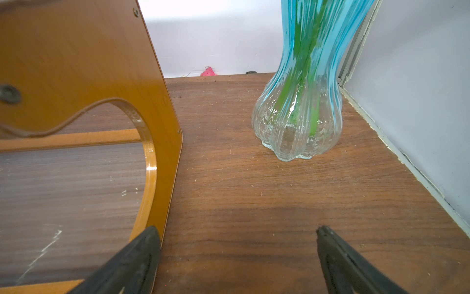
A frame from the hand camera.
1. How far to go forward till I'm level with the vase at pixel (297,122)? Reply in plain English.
Projected onto the approach axis, the distance from the fingertips to the vase at pixel (297,122) comes to 0.119 m.
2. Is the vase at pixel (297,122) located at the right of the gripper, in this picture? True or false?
True.
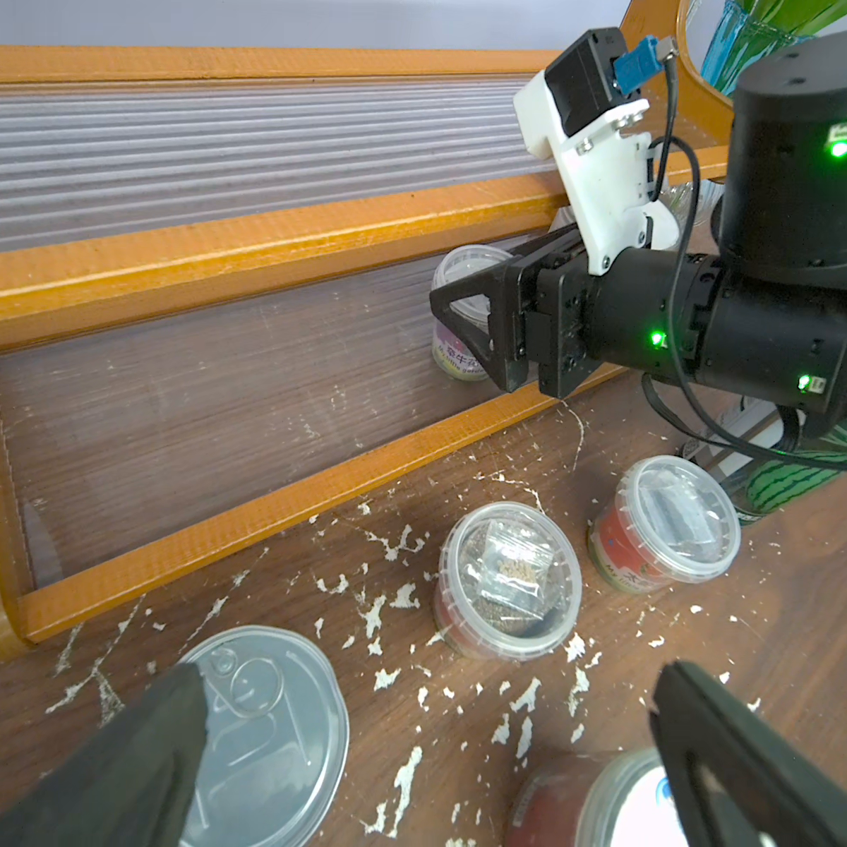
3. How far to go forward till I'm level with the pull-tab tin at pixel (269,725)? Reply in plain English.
Projected onto the approach axis, the distance from the fingertips to the pull-tab tin at pixel (269,725) comes to 0.049 m.
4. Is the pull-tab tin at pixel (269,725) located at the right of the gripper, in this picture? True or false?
False.
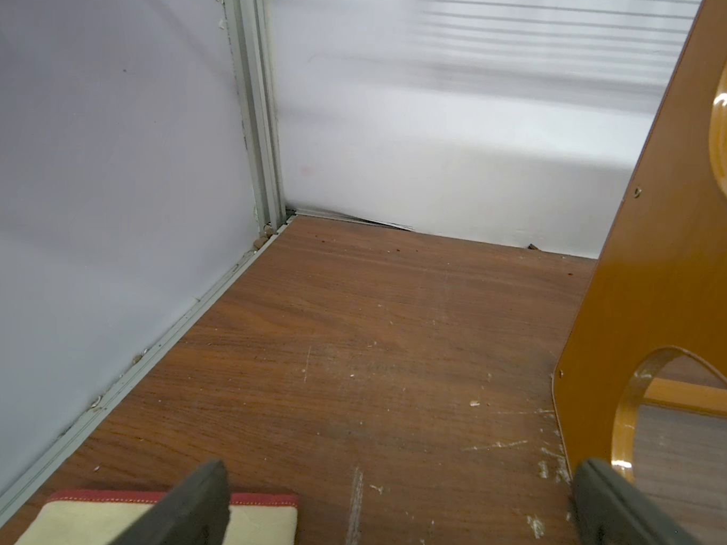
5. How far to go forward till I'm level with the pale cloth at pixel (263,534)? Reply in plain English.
Projected onto the approach axis, the distance from the fingertips to the pale cloth at pixel (263,534) comes to 0.047 m.
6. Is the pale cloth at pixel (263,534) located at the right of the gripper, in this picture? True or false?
False.
